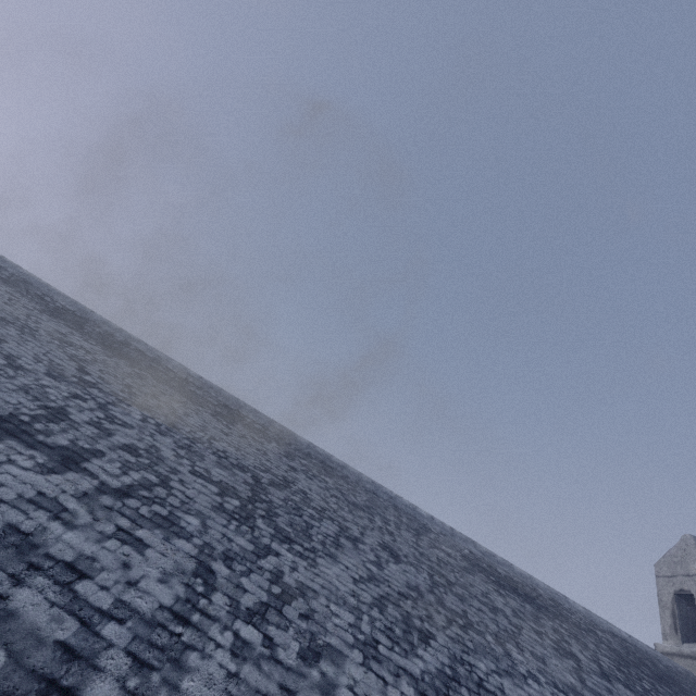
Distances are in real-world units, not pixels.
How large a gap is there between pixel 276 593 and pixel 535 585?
26.9 ft

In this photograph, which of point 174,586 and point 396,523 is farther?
point 396,523

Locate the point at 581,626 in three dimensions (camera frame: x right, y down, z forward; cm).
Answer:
(569, 681, 849)

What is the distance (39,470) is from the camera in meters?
4.48

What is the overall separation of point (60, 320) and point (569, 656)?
14.1 m

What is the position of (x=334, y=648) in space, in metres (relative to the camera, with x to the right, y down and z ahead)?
(-0.17, 3.76, 4.35)

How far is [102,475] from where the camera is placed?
16.3 ft

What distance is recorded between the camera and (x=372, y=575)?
19.9 feet

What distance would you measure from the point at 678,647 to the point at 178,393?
1569cm

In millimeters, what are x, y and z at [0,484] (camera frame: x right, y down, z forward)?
(-4013, 1576, 4020)

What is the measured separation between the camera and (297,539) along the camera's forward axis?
5.91 metres

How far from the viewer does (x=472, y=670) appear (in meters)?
5.23

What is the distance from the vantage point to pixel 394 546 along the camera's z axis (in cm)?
740

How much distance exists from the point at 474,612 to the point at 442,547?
1916 millimetres

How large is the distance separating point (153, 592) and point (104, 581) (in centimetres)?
51

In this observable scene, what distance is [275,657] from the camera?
3.87m

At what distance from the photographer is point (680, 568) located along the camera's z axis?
1105 centimetres

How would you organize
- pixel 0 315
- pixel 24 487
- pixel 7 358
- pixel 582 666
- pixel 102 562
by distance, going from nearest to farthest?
pixel 102 562, pixel 24 487, pixel 7 358, pixel 582 666, pixel 0 315

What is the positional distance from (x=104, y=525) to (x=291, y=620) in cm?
259

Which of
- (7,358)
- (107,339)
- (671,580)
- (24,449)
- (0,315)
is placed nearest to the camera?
(24,449)

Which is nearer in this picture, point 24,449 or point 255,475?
point 24,449

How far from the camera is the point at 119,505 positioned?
182 inches
